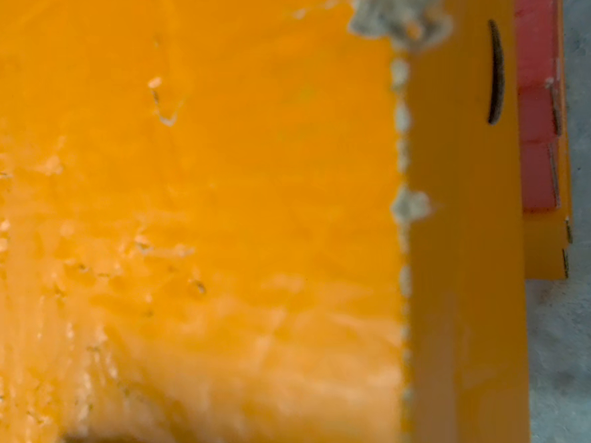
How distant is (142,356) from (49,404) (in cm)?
3.6

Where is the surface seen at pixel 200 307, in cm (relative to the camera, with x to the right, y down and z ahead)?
(-1.5, 1.3, 7.0)

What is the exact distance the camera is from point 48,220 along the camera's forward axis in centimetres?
9.4

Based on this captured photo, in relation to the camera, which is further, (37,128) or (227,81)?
(37,128)

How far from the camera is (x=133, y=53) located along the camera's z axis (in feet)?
0.243

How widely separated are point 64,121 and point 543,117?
197 mm

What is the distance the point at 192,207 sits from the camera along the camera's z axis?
0.069 m

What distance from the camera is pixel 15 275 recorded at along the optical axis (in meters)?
0.103

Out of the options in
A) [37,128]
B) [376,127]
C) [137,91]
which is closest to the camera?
[376,127]

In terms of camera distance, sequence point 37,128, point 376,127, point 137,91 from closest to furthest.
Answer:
point 376,127 → point 137,91 → point 37,128

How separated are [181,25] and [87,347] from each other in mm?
61

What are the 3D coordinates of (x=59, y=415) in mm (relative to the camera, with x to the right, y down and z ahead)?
(-52, 40, 93)

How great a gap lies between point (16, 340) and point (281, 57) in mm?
93

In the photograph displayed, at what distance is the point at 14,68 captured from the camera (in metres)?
0.099

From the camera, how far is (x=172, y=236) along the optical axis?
0.236ft

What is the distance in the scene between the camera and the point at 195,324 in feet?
0.231

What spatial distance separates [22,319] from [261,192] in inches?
3.06

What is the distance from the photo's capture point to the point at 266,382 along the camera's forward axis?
0.064 metres

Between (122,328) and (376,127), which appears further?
(122,328)

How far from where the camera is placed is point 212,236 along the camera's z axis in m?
0.067

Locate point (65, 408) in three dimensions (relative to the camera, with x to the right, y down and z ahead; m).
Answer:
(-0.050, 0.038, 0.092)

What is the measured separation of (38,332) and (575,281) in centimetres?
39.1

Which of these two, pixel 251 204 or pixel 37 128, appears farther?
pixel 37 128
